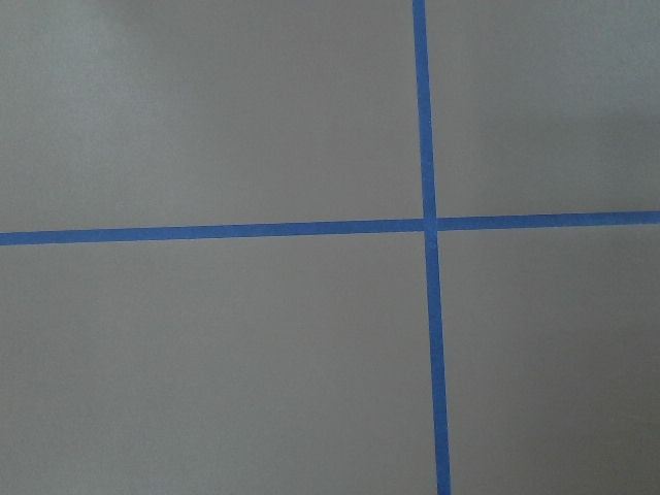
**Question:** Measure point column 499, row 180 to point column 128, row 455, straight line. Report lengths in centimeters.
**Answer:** roughly 35.3 centimeters

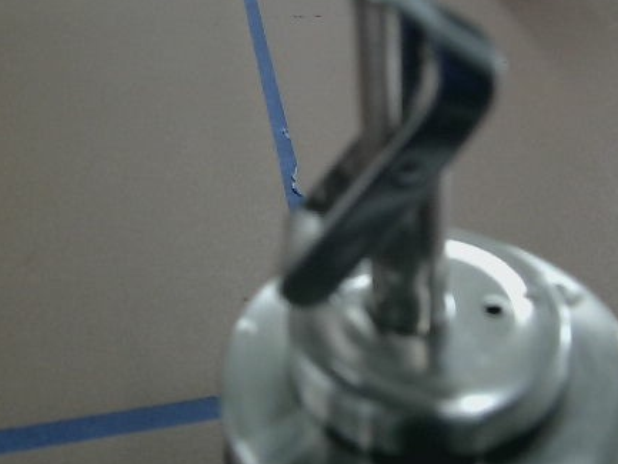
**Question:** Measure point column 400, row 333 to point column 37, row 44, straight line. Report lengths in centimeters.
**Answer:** roughly 40.5 centimeters

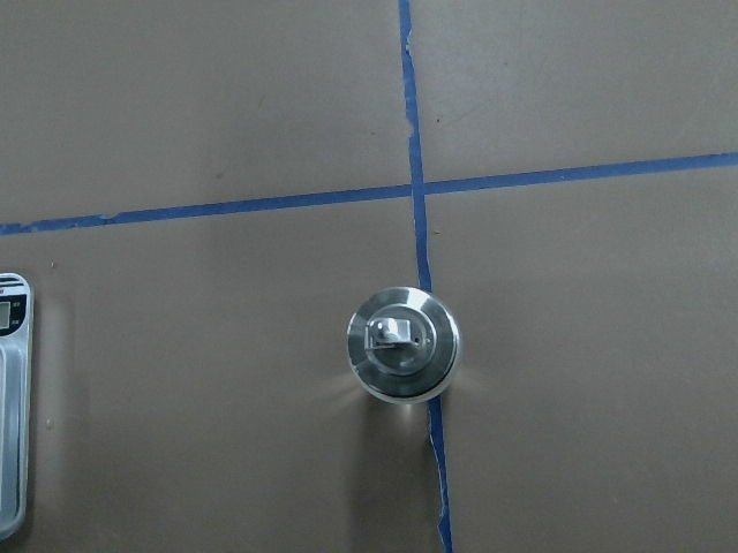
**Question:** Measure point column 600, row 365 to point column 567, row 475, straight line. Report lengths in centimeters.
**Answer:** roughly 8.3 centimeters

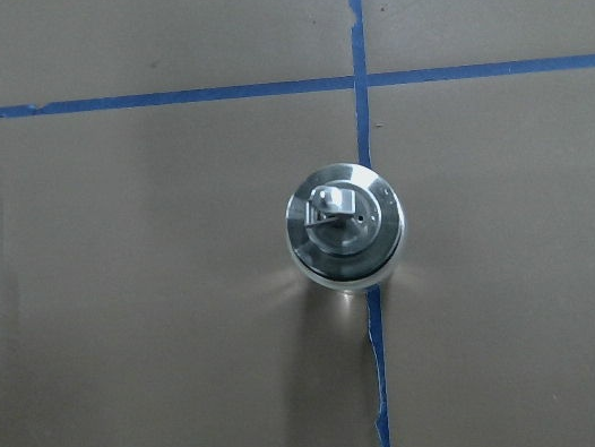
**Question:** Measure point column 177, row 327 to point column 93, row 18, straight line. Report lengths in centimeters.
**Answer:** roughly 26.6 centimeters

